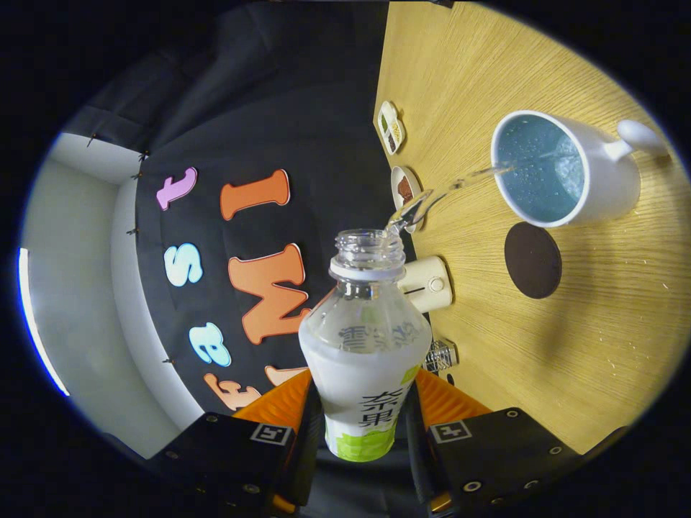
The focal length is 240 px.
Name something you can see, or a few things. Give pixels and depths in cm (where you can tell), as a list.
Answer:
- wooden table [586,345]
- cream box [427,283]: 44.6 cm
- white mug [568,169]

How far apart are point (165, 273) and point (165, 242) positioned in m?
0.167

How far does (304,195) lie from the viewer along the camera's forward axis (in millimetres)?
806

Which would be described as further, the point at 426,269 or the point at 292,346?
the point at 292,346

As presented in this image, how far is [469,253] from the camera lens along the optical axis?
36.3 cm

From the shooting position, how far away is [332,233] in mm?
786

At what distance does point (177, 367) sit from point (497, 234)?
1430 mm

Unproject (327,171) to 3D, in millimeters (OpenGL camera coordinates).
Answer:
(-70, 363, -800)

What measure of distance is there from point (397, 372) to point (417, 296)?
0.390 metres

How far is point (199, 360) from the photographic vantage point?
0.845m

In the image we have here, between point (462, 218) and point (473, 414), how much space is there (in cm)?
35.6

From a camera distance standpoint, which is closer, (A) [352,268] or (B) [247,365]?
(A) [352,268]

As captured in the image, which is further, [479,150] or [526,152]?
[479,150]

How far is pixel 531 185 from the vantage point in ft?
0.408

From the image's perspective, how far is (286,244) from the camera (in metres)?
0.804

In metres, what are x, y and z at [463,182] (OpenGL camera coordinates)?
(0.179, 0.138, -0.313)

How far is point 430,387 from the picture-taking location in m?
0.101

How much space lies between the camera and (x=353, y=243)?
3.55 inches
